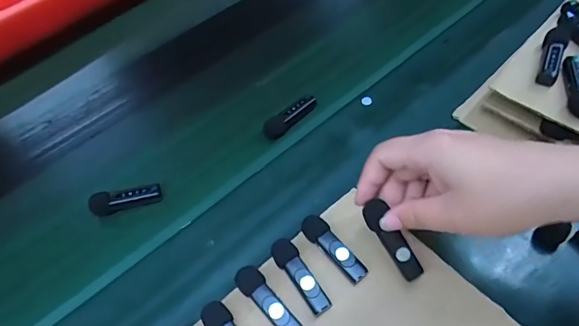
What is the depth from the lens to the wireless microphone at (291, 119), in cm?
44.4
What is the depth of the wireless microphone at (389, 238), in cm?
31.5
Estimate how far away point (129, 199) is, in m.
0.399
